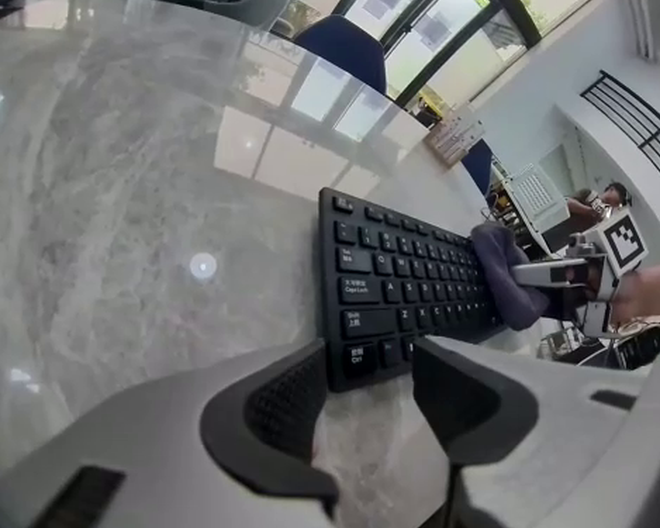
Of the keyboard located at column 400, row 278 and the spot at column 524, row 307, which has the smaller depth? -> The keyboard located at column 400, row 278.
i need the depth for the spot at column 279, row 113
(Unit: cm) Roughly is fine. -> 19 cm.
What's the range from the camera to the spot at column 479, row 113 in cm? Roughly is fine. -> 240 cm.
